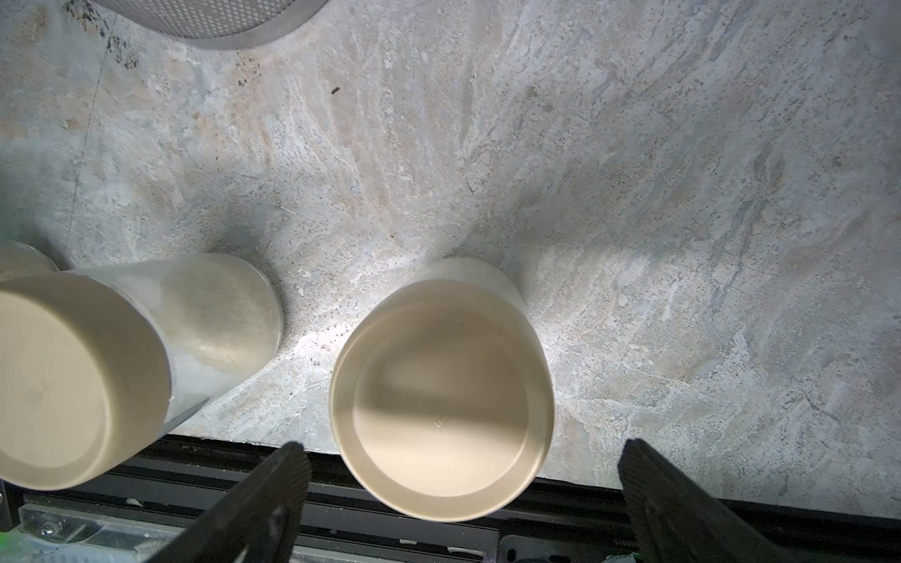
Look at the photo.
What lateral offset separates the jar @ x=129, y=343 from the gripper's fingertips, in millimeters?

133 mm to the left.

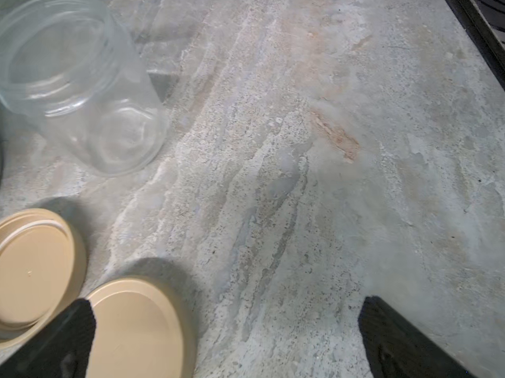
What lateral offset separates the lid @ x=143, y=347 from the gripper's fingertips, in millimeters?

52 mm to the left.

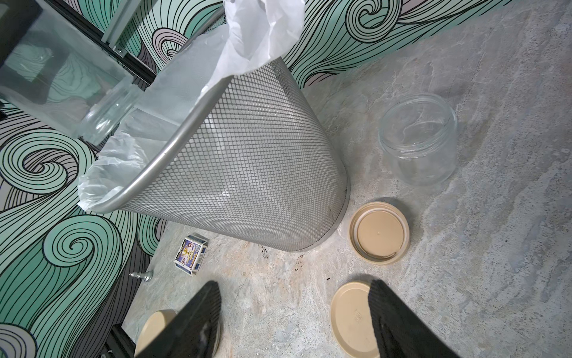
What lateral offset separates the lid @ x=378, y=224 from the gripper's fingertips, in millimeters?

129 mm to the right.

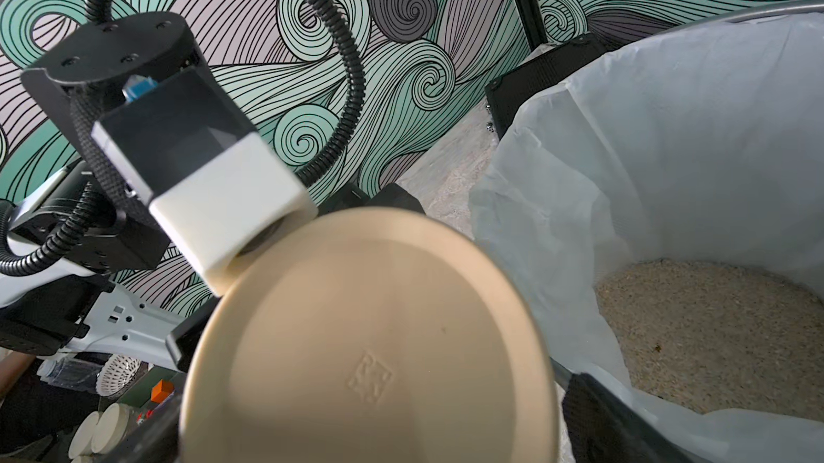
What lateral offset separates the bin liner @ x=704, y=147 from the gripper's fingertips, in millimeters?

258 mm to the right.

